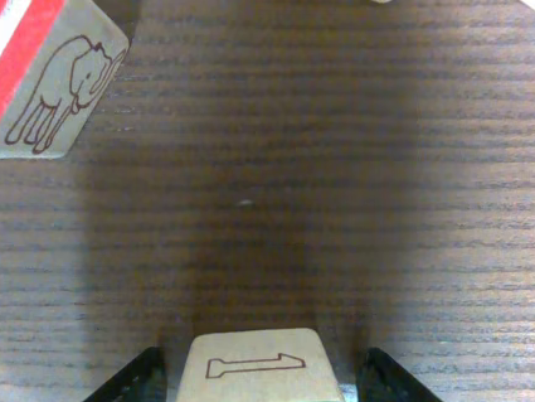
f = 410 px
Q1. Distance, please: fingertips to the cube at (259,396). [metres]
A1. 0.026 meters.

